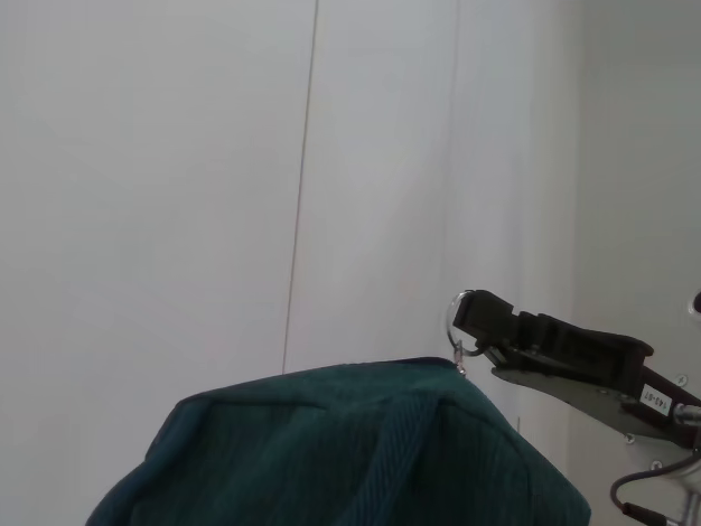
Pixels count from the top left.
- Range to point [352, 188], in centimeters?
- Depth: 81.8 cm.
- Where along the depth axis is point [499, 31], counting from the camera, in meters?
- I'd say 1.236 m.
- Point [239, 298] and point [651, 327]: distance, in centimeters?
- About 121.6 cm.
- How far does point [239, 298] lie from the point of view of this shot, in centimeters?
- Approximately 64.9 cm.
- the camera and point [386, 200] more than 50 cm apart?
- yep
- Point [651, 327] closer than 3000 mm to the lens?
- yep
